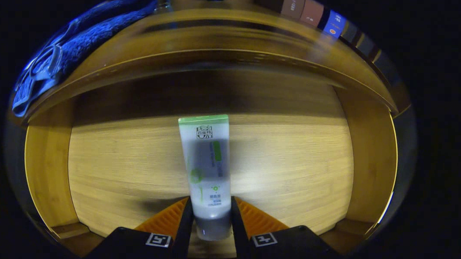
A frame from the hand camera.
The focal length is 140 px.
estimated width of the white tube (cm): 3.3
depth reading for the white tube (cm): 10.2
